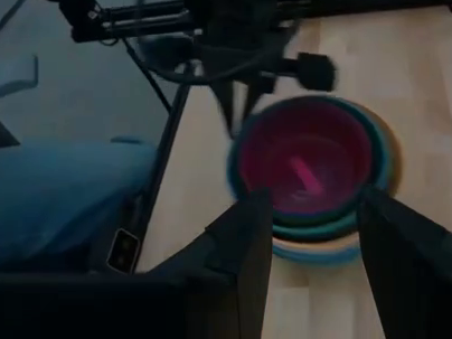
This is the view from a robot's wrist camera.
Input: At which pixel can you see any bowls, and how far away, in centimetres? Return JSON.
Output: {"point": [307, 165], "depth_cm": 36.6}
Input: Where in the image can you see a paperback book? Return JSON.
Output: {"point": null}
